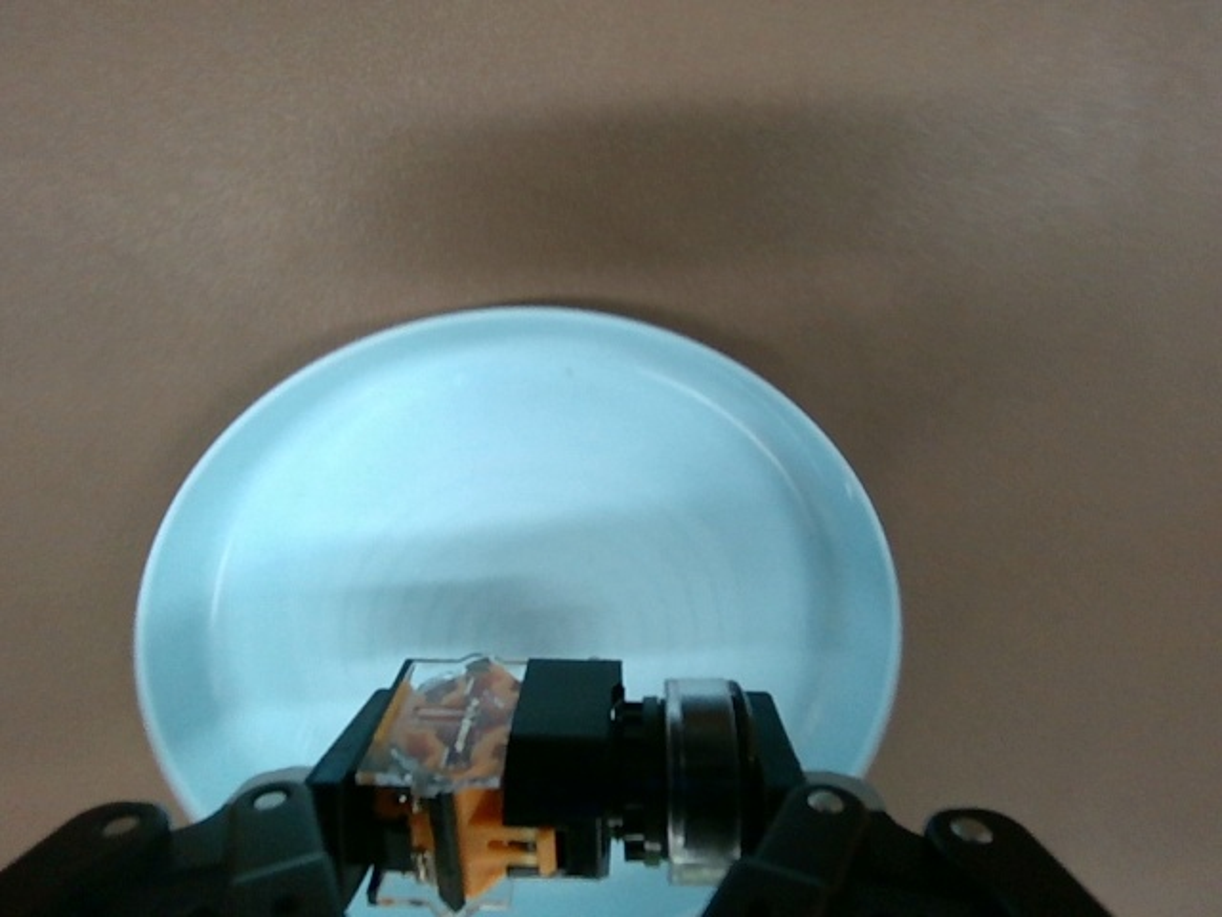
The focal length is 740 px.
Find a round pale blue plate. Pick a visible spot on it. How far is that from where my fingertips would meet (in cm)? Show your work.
Where the fingertips would meet: pixel (570, 746), depth ≈ 16.4 cm
Round pale blue plate: pixel (506, 482), depth ≈ 17.8 cm
Ahead = object depth - fingertip depth = 17.8 - 16.4 = 1.4 cm
Right of the fingertips ≈ -1.6 cm
Down from the fingertips ≈ -5.8 cm
Total distance = √(ahead² + right² + down²) = √(1.4² + (-1.6)² + (-5.8)²) = 6.2 cm
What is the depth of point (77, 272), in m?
0.160
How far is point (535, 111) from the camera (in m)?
0.159
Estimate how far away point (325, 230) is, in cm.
16.2
